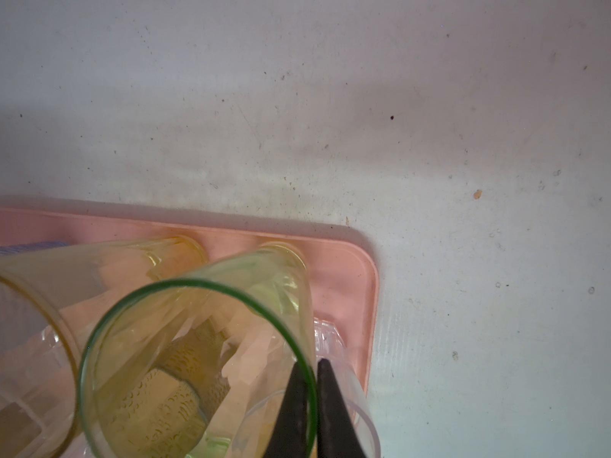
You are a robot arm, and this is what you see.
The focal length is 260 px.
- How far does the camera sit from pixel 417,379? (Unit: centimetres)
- 23.7cm.
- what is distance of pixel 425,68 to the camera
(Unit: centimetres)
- 20.3cm.
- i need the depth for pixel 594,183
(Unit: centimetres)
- 20.5cm.
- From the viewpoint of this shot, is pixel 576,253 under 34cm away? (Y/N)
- Y.
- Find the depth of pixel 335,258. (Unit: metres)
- 0.225m.
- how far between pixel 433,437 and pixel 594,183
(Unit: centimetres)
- 25.1cm.
